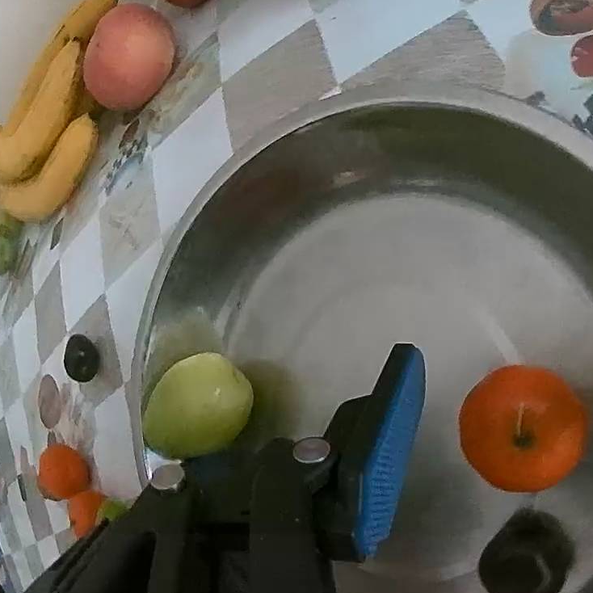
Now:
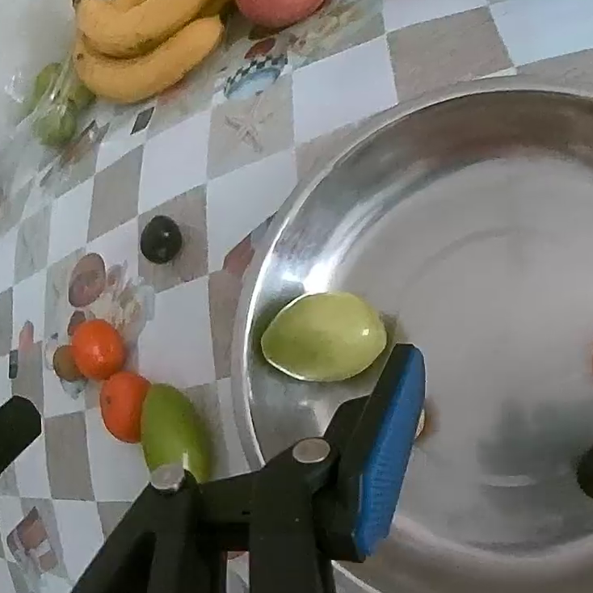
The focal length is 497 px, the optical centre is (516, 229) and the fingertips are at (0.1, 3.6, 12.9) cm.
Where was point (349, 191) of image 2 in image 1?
[197, 284]
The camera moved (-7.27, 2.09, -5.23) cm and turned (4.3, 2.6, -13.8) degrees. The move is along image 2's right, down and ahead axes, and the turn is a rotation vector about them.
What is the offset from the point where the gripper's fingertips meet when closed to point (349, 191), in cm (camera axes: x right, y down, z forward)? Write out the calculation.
Same point in image 1: (197, 284)
Lens distortion: too large to triangulate
Estimated depth ≈ 22.5 cm
Right of the camera ≈ -7.9 cm
Down from the camera ≈ -1.8 cm
Offset = (right, down, depth) - fingertips = (-7.9, -1.8, 22.5) - (0.1, 3.6, 12.9) = (-8.0, -5.4, 9.6) cm
Would the fingertips close on that exact spot? no
